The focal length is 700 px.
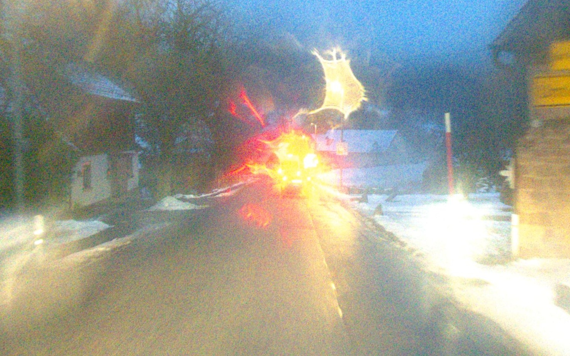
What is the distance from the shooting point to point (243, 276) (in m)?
10.4

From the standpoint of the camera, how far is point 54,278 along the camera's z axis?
35.9 feet

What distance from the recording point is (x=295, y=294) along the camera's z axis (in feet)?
29.0

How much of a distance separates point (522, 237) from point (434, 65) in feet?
12.2

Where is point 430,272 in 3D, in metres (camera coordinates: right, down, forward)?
(2.34, 1.46, 11.27)

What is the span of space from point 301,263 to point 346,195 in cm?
2602

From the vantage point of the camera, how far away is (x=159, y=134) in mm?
29343

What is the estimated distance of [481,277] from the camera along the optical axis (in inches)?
411

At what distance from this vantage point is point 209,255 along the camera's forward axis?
13.2 metres

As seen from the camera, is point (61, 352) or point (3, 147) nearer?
point (61, 352)

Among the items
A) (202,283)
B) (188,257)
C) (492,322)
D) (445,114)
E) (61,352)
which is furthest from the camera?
(188,257)

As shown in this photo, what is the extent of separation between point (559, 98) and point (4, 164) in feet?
50.6

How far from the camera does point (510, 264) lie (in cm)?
1235

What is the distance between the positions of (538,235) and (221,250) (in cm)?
600

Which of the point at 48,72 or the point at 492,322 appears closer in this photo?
the point at 492,322

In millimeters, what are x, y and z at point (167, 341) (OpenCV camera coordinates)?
(-1117, 1485, 6781)

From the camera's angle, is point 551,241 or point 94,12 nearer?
point 551,241

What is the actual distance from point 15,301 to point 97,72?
6.61 metres

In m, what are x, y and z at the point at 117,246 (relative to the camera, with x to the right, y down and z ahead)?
(-3.55, 1.39, 15.18)

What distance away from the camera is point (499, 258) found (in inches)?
540

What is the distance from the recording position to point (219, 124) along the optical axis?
69.3 meters

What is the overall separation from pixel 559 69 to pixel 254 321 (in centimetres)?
417

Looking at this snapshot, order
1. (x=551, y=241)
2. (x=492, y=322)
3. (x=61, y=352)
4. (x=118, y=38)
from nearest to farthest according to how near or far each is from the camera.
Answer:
1. (x=61, y=352)
2. (x=492, y=322)
3. (x=551, y=241)
4. (x=118, y=38)
